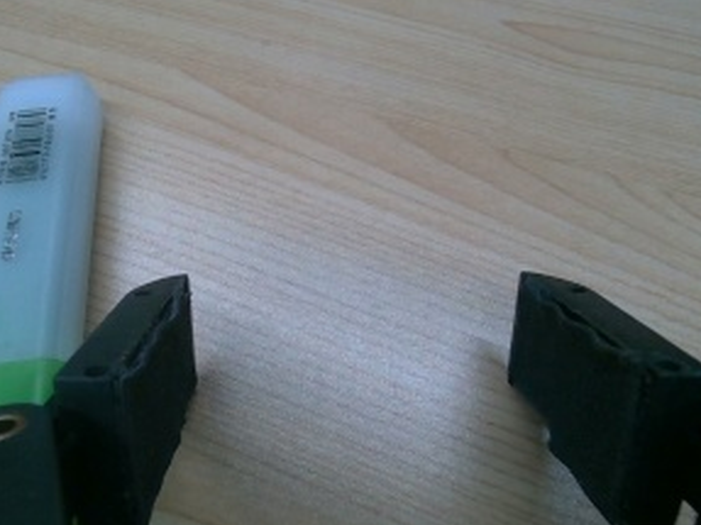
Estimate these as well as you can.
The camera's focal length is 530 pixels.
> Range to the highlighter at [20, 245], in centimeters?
It's roughly 9.8 cm from the lens.
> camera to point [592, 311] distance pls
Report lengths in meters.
I'd estimate 0.077 m.
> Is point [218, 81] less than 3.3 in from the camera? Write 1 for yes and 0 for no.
0
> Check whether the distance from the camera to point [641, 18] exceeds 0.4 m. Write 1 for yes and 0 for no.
0
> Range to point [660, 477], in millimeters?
66 mm from the camera.
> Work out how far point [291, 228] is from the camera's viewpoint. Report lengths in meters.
I'd estimate 0.124 m.
